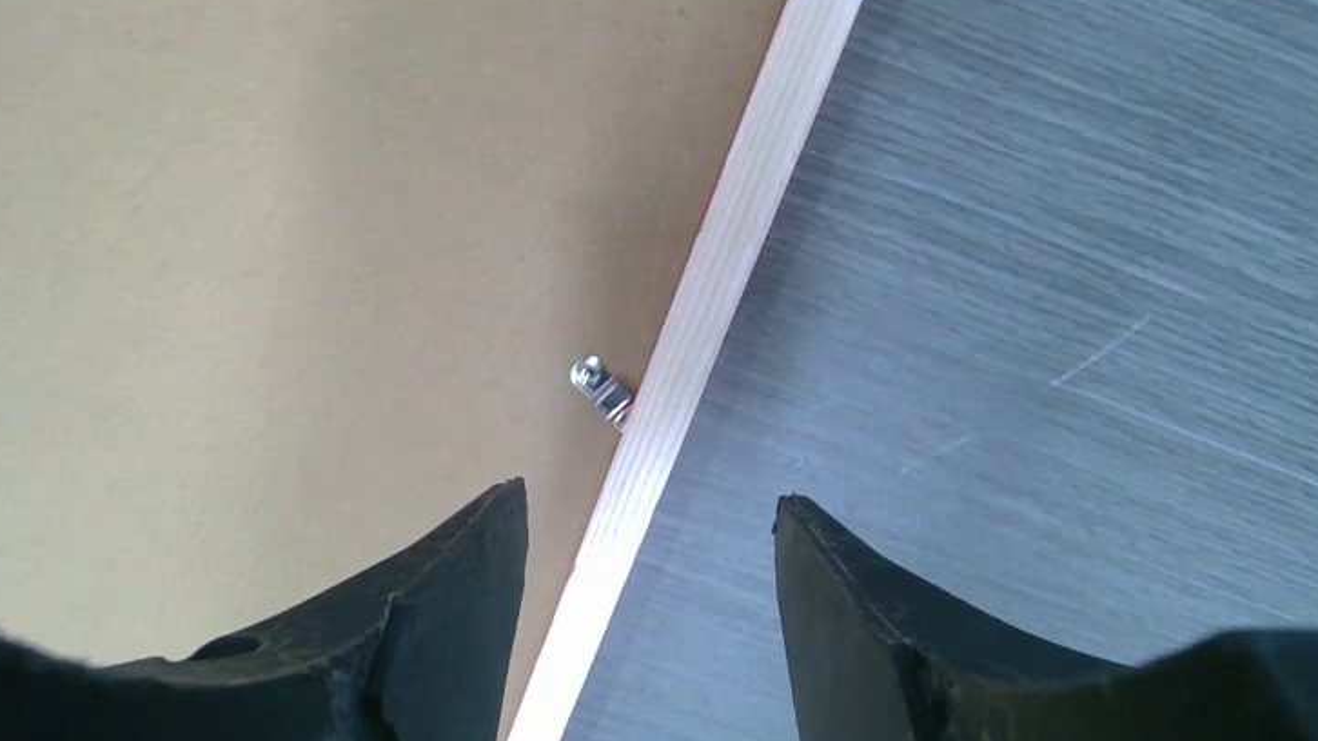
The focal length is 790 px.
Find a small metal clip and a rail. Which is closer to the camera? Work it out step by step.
Small metal clip: at (603, 387), depth ≈ 20.1 cm
Rail: at (739, 213), depth ≈ 17.6 cm
Comparison: 17.6 < 20.1
Closer to the camera: rail
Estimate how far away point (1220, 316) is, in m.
0.197
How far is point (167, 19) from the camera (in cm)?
17.8
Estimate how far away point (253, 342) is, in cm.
20.0
